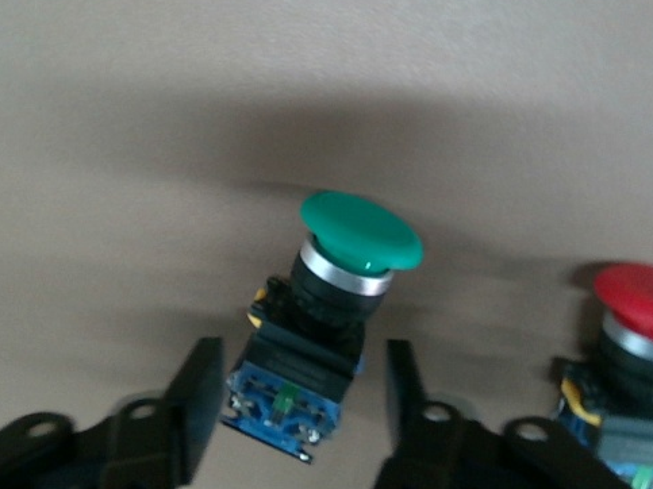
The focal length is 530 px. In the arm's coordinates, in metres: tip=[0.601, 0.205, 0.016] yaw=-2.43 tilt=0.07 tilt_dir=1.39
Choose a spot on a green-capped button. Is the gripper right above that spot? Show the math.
Green-capped button: pixel (360, 237)
Going straight down, the gripper lands at: (306, 369)
Gap right in the picture ≈ 0.017 m
Gap up in the picture ≈ 0.045 m
Picture right, in the arm's axes = (cos(yaw), sin(yaw)) = (cos(-2.43), sin(-2.43)) = (-0.757, -0.653)
Picture up, in the arm's axes = (-sin(yaw), cos(yaw)) = (0.653, -0.757)
Move = gap right × picture right + gap up × picture up = 0.017 × (-0.757, -0.653) + 0.045 × (0.653, -0.757) = (0.017, -0.045) m
Target = tip + move = (0.601, 0.205) + (0.017, -0.045) = (0.618, 0.160) m
Distance to move = √(0.017² + (-0.045)²) = 0.048 m
Lined up (within 0.02 m)? 0.048 ≥ 0.02, so no
